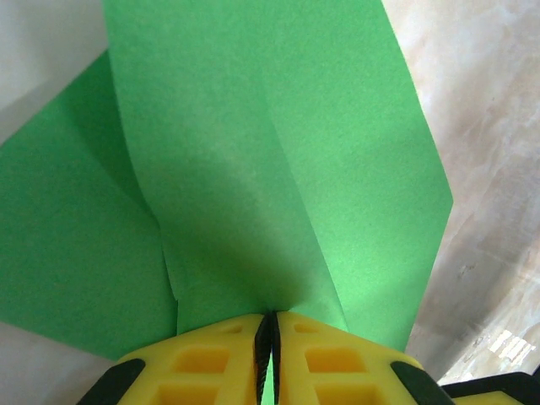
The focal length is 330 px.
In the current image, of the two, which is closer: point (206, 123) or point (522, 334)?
point (206, 123)

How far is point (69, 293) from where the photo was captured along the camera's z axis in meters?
0.06

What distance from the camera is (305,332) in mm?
77

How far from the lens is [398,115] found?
0.09 m

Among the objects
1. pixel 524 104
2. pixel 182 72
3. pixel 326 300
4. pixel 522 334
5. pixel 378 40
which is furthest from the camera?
pixel 522 334

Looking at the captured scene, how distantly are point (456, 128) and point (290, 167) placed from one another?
7.1 centimetres

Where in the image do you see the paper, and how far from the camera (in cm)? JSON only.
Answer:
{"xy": [278, 169], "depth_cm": 7.9}

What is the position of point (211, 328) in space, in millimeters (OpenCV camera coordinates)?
(-12, 29, 77)

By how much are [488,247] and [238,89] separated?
153mm

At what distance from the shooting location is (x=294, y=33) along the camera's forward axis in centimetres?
7.0

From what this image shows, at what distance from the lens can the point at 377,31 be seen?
0.08m

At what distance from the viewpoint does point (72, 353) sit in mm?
66

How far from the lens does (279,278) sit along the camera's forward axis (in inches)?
3.50

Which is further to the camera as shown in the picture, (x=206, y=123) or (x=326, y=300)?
(x=326, y=300)

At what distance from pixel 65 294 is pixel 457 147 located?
0.13m

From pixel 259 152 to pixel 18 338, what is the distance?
59 mm

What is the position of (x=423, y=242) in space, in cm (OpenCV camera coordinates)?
(5.9, 1.4, 12.3)

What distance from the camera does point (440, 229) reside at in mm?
126
